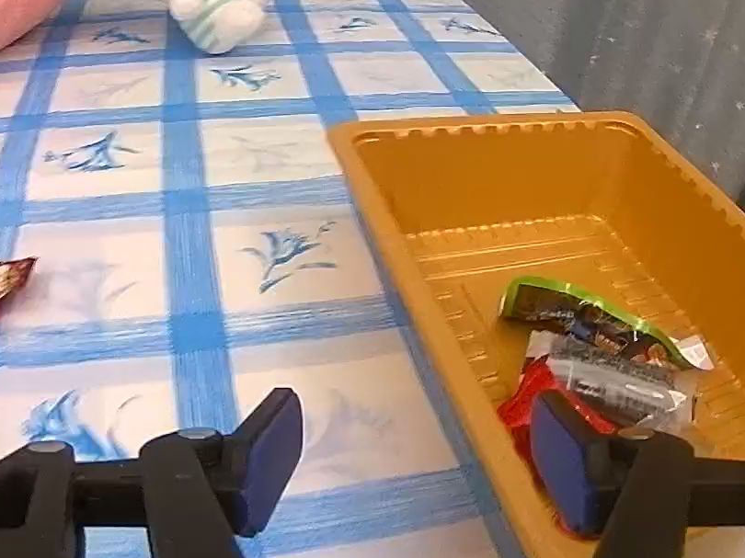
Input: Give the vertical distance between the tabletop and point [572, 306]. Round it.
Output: 3 cm
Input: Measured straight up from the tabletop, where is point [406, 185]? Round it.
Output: 3 cm
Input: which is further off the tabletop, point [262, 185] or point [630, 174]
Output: Point [630, 174]
